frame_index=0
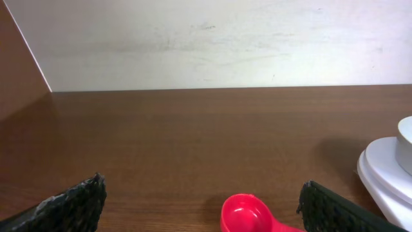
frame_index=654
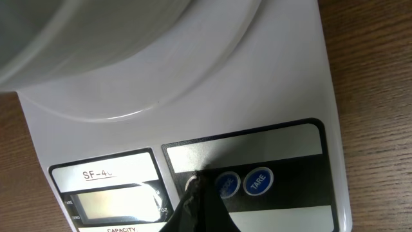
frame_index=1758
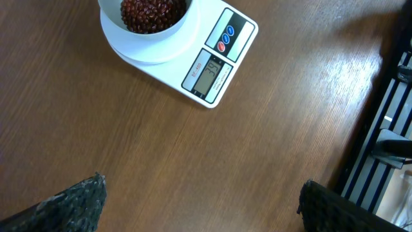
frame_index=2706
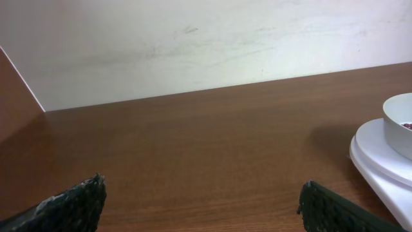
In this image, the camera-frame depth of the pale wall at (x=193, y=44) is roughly 57 cm.
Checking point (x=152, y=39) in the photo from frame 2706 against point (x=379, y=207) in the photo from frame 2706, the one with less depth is point (x=379, y=207) in the photo from frame 2706.
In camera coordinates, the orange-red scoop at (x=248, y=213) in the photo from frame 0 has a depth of 25 cm.
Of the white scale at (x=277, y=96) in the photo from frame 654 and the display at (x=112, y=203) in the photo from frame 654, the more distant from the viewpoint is the display.
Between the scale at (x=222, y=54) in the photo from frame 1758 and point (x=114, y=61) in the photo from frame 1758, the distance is 17 cm.
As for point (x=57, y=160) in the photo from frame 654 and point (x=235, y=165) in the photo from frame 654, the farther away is point (x=57, y=160) in the photo from frame 654.
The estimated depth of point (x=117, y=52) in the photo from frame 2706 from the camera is 58 cm.
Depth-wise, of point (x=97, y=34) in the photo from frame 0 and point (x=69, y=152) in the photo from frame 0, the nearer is point (x=69, y=152) in the photo from frame 0.
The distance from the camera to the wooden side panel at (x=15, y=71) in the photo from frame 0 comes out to 57 cm.
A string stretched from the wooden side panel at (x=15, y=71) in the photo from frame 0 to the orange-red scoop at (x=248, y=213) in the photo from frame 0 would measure 70 cm.
